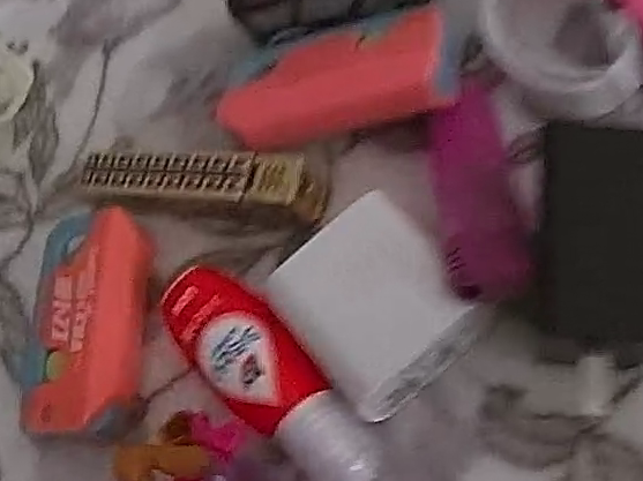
Moving the white charger toward the purple lighter: is that a move to the left or to the right in this view?
right
Considering only width, is the purple lighter narrow enough to pass between fingers opened to 3.2 cm?
Yes
